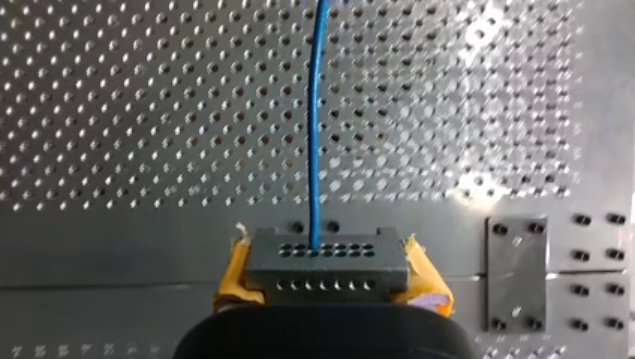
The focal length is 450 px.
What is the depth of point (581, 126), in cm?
37.8
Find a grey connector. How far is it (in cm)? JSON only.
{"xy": [327, 262], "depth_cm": 12.3}
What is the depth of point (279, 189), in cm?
38.2
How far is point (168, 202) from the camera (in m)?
0.38
